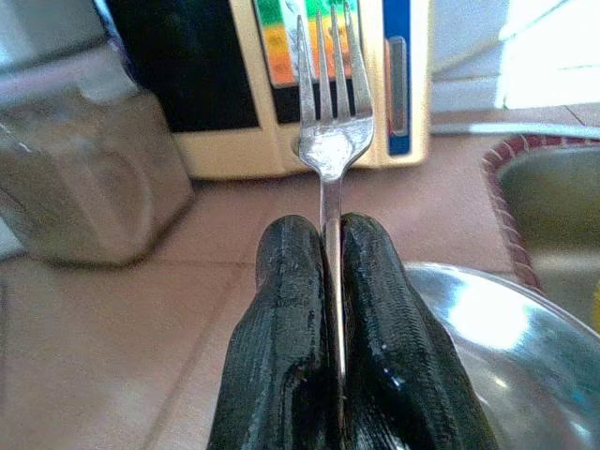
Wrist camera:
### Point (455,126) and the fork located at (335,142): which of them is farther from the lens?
Point (455,126).

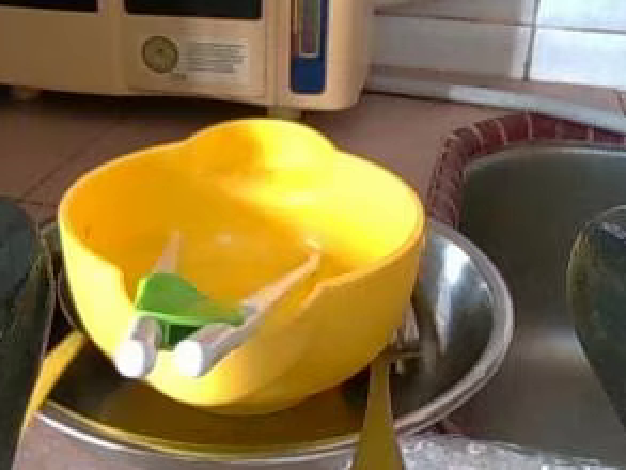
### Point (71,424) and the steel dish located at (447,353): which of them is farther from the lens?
The steel dish located at (447,353).

